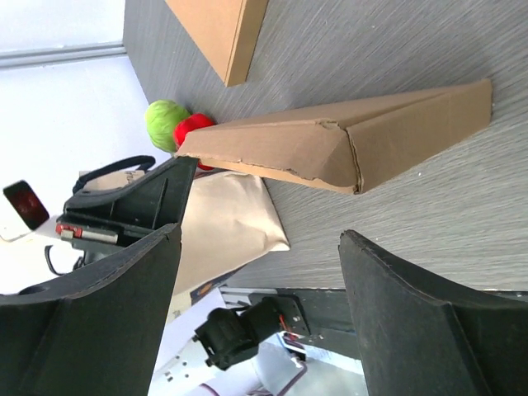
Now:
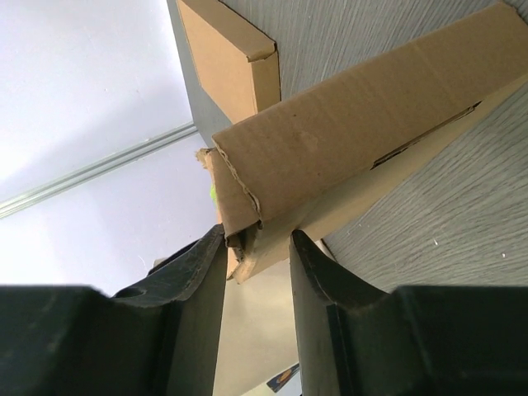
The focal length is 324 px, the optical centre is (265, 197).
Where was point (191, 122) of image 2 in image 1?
[120, 41]
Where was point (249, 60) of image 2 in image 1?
out of view
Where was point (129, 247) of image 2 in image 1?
[24, 163]
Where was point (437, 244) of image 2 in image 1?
hidden
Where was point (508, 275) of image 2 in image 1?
[418, 189]
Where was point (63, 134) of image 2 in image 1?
out of view
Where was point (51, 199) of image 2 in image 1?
out of view
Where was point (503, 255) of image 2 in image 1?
[419, 174]
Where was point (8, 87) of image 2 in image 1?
out of view
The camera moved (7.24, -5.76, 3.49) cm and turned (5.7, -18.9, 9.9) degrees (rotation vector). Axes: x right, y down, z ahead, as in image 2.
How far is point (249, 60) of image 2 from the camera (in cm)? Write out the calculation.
In image 1: out of view, so can't triangulate
Depth by eye ~ 29.9 cm
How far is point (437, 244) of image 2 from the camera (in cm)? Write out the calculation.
In image 1: hidden, so can't triangulate
Depth by eye ~ 23.0 cm
